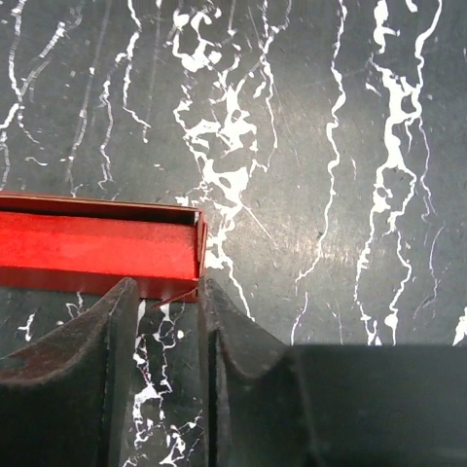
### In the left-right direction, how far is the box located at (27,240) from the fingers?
Should be 0.058 m to the left.

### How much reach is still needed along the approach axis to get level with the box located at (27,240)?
Still 0.030 m.

